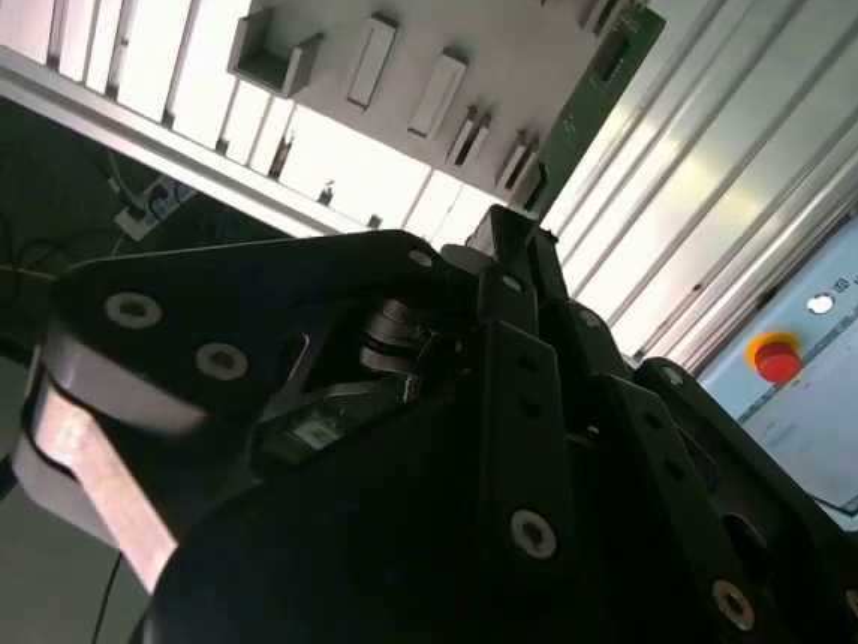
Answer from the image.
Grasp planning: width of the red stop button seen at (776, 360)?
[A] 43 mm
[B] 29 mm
B

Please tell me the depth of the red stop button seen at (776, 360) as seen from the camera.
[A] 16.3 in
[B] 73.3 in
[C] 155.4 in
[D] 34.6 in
A

